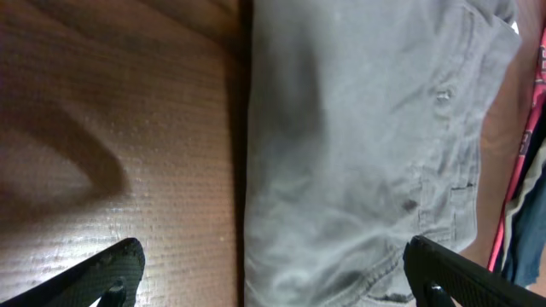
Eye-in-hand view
jaw alignment to the grey shorts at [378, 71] (millimeters): 59 right, 45 up
tool tip to the grey shorts along axis (millimeters): 90
